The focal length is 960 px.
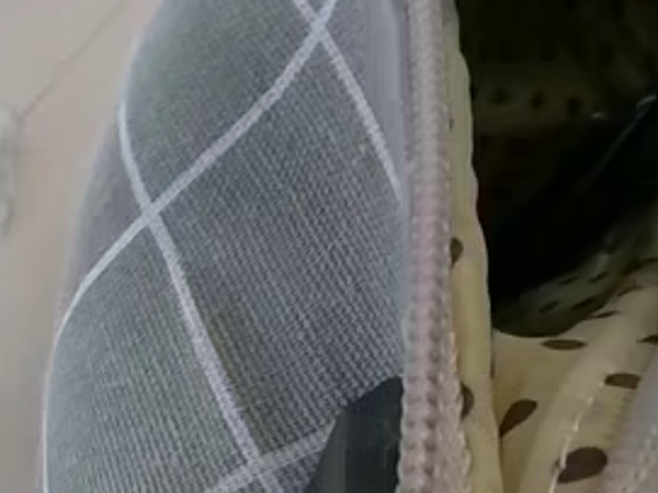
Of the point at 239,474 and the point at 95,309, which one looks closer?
the point at 239,474

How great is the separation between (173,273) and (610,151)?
0.072 m

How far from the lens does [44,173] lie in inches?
10.51

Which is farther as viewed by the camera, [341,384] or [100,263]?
[100,263]

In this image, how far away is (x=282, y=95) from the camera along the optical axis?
0.371 feet

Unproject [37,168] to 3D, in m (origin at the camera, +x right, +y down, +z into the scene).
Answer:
(-0.080, -0.021, 0.269)

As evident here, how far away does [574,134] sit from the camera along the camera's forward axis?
0.152 m

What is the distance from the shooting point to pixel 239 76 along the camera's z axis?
0.392ft

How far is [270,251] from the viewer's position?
0.353 ft

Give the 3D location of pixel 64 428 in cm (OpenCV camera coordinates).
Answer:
(-3.3, 2.3, 12.1)

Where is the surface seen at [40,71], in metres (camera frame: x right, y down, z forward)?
(-0.089, -0.054, 0.306)

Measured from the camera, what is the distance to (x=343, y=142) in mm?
103

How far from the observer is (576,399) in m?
0.079

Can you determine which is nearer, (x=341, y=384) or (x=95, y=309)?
(x=341, y=384)

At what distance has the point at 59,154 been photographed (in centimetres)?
27.1

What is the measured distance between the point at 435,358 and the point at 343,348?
25 mm

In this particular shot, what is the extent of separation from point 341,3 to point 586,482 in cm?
6.2

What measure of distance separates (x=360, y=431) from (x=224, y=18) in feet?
0.218

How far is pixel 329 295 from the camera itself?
0.099 m

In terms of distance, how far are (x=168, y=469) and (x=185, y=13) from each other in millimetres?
64
